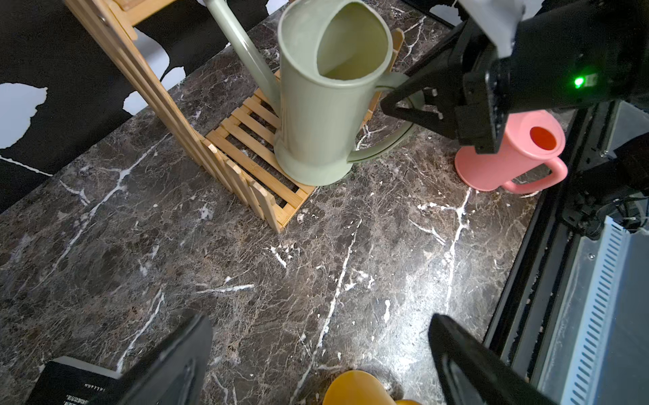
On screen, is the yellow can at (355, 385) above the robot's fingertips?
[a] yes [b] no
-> b
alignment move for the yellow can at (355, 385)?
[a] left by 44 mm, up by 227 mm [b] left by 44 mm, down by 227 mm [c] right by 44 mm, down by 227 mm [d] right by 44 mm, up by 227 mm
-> c
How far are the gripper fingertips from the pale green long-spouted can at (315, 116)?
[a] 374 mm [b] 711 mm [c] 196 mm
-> c
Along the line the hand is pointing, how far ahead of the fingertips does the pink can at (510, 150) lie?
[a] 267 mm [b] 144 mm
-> a
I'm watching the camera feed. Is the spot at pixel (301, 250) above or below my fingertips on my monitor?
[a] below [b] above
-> b
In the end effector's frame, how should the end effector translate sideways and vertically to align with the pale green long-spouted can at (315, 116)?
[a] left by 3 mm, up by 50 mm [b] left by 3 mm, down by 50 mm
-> a
